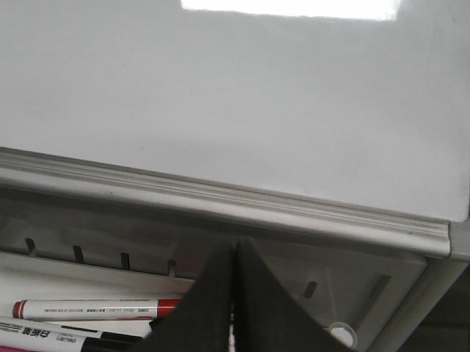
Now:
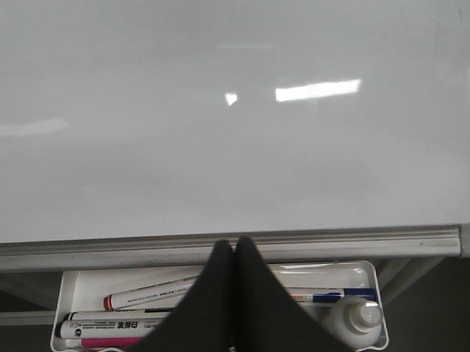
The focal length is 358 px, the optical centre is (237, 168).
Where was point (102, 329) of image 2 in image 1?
[3, 331]
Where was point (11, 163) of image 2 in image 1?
[3, 57]
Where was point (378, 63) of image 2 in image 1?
[383, 46]
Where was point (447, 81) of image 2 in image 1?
[442, 75]
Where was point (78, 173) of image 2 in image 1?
[69, 80]
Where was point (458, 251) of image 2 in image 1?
[448, 250]
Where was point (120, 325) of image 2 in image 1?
[25, 331]
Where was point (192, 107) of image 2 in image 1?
[206, 45]
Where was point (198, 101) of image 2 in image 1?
[214, 41]
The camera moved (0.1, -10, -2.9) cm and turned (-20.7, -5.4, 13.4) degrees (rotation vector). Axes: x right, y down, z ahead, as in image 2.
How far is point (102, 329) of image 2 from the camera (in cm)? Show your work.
Match in image 1: (3, 331)
Lens distortion: small
Corrected for the turn = (3, 331) rotated by (20.7, 5.4, -13.4) degrees = (93, 226)
Shift in y = 226 - 329 = -103 px
Pixels from centre = 226 - 168 = 58 px
Depth = (focal length · move down - pixels from centre · move ahead) / shift = (358 · (-10) - 58 · (-2.9)) / (-103) = (-3580 - (-168.2)) / (-103) = -3411.8 / (-103) = 33.1 cm
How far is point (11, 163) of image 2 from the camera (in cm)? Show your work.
Match in image 1: (3, 57)
Lens distortion: small
Corrected for the turn = (3, 57) rotated by (20.7, 5.4, -13.4) degrees = (-21, -30)
Shift in y = -30 - 163 = -193 px
Pixels from centre = -30 - 168 = -198 px
Depth = (focal length · move down - pixels from centre · move ahead) / shift = (358 · (-10) - (-198) · (-2.9)) / (-193) = (-3580 - 574.2) / (-193) = -4154.2 / (-193) = 21.5 cm
